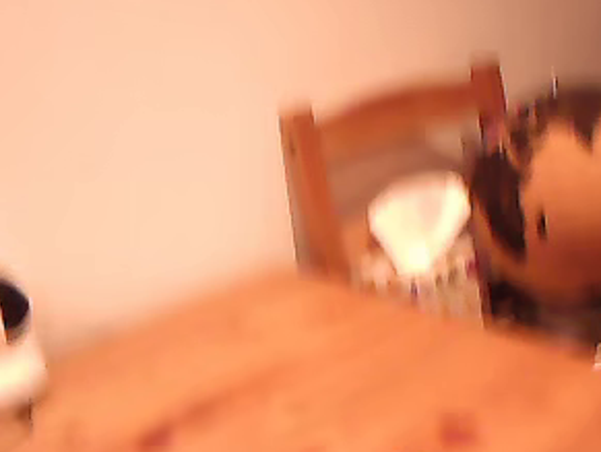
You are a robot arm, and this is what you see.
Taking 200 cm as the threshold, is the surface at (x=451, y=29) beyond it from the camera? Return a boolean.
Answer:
False
